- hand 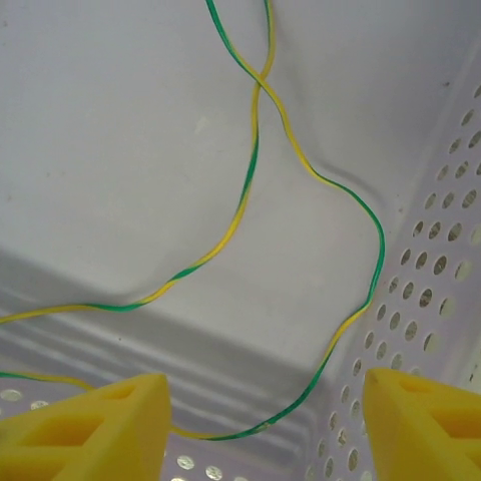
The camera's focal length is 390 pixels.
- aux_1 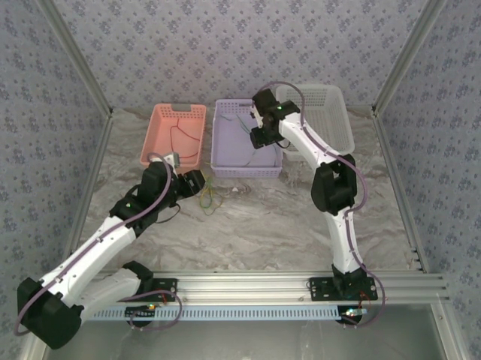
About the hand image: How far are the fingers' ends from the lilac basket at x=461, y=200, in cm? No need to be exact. 12 centimetres
